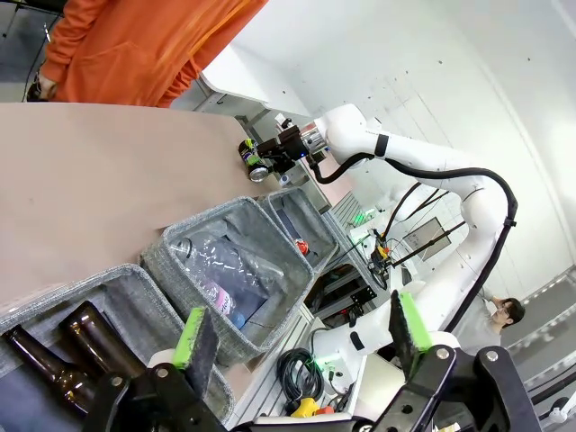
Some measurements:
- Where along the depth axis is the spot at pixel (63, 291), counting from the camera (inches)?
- 10.4 in
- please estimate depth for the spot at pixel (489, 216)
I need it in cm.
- 63.7 cm
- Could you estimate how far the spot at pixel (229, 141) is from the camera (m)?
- 0.950 m
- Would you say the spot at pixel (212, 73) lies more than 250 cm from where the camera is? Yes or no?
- No
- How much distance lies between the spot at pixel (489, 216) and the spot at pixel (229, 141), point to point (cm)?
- 73.5 cm
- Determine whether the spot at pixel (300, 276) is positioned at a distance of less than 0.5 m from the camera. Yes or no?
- No
